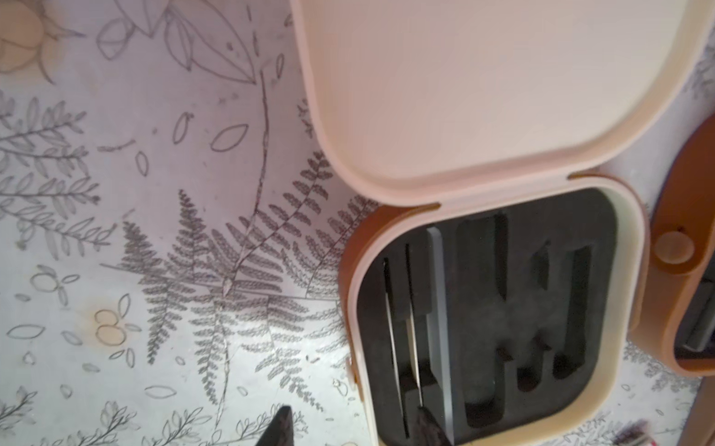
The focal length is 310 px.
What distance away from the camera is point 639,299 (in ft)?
0.404

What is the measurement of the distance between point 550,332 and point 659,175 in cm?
6.8

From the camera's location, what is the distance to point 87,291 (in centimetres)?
9.6

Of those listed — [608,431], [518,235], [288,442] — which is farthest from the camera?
[608,431]

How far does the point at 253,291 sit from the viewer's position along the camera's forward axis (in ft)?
0.345

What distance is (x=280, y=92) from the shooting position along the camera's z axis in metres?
0.090

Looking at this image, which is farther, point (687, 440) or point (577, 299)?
point (687, 440)

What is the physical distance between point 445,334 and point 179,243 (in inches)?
3.80

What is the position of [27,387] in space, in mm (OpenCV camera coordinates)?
(-113, 53, 101)

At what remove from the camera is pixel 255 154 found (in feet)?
0.307

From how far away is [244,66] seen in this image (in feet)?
0.286

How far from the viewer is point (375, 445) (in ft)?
0.405

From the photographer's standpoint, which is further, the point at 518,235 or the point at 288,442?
the point at 518,235

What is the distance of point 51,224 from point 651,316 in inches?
8.38

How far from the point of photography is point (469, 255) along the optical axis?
105mm

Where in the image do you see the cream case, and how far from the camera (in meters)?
(499, 77), 0.081 meters

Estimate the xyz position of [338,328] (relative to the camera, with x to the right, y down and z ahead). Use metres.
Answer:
(-0.007, 0.038, 0.115)

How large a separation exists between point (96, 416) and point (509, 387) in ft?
0.520
